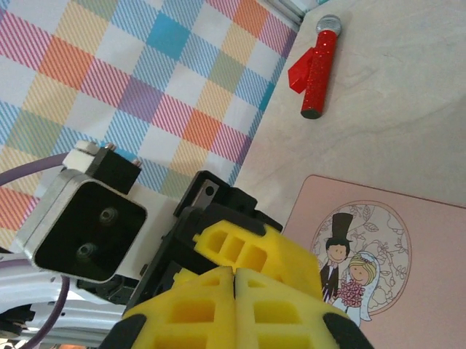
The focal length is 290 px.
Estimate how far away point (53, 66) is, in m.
0.62
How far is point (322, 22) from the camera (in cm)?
58.9
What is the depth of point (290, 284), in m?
0.11
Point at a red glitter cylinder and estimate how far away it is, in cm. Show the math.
Pixel: (324, 50)
Edges: (310, 119), (328, 29)
Size in the image = sqrt((328 - 310)^2 + (119 - 29)^2) = 92 px
Physical size ≈ 19.1 cm
Depth = focal length * physical size / size in the image = 290 * 19.1 / 92 = 60.2 cm
